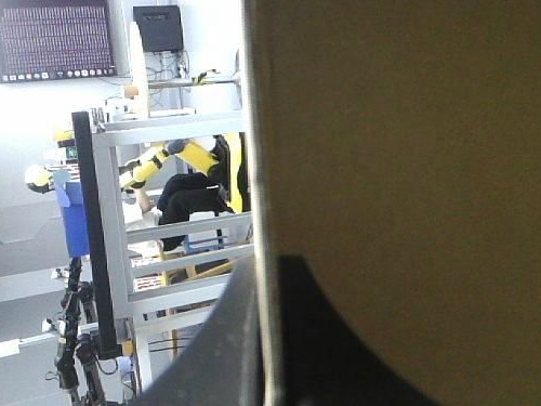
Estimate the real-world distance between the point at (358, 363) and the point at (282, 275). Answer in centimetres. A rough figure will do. 3 centimetres
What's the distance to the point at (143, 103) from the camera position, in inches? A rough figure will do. 127 inches
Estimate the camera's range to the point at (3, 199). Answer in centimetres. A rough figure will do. 431 centimetres
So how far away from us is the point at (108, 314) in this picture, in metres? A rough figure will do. 1.25 metres
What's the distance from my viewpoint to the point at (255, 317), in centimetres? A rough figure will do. 9 centimetres
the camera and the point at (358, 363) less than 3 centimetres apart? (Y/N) N
